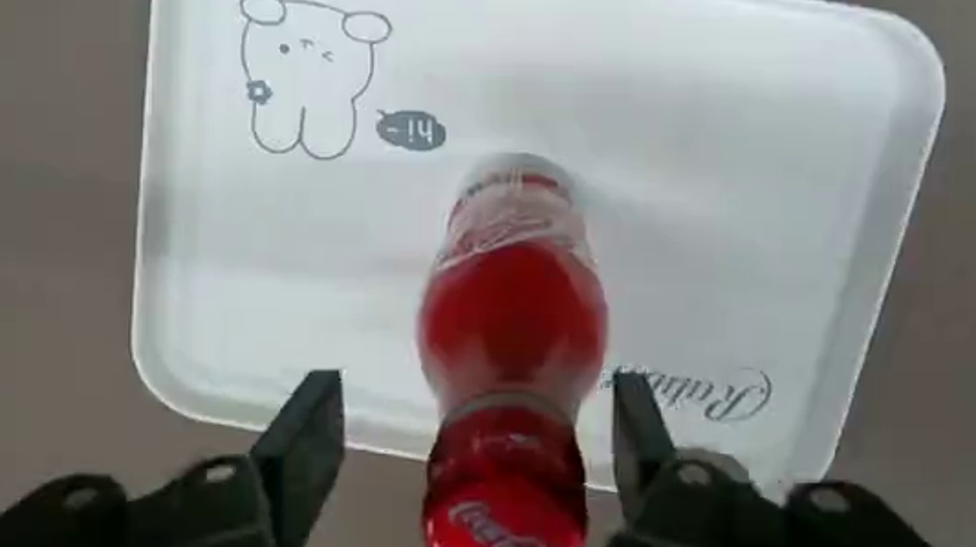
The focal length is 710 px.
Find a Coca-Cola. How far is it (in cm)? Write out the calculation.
Pixel: (513, 326)
Edge pixels: (427, 379), (596, 379)
Size in the image = 596 - 427 = 169 px
Real size: about 4.0 cm
Distance = focal length * real size / size in the image = 710 * 4.0 / 169 = 16.8 cm
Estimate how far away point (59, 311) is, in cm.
31.1
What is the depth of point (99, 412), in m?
0.32
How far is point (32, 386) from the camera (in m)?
0.32
